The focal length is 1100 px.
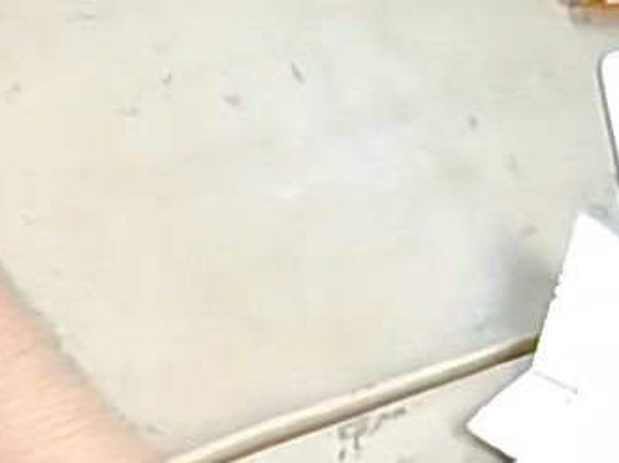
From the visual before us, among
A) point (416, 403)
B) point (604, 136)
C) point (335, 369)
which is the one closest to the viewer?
point (416, 403)

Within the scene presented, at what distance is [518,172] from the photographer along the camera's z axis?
17.11 inches

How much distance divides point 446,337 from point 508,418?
63mm

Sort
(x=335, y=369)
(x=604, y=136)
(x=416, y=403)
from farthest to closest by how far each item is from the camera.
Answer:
(x=604, y=136)
(x=335, y=369)
(x=416, y=403)

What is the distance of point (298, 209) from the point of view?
1.405 feet

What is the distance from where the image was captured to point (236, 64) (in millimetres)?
457

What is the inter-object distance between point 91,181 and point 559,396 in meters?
0.197

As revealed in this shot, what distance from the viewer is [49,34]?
0.468 meters

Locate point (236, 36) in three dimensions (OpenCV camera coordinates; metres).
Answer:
(-0.031, -0.083, 0.466)

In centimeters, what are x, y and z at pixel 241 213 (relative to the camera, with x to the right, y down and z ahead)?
(-2.6, -0.7, 42.7)

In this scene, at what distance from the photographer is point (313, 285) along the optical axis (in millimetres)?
415

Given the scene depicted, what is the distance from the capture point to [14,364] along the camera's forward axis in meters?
0.273

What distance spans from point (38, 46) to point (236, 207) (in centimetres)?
11.6

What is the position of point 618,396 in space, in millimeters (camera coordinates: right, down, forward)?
(98, 52, 348)

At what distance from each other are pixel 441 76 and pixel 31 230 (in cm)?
17.6

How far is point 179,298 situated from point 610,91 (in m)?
0.196

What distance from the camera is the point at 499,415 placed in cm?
34.2

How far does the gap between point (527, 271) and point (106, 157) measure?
0.170 metres

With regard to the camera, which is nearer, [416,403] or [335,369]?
[416,403]

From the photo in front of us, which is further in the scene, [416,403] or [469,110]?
[469,110]

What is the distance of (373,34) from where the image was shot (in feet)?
1.524

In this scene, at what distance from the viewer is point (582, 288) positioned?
365 mm

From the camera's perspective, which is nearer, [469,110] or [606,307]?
[606,307]
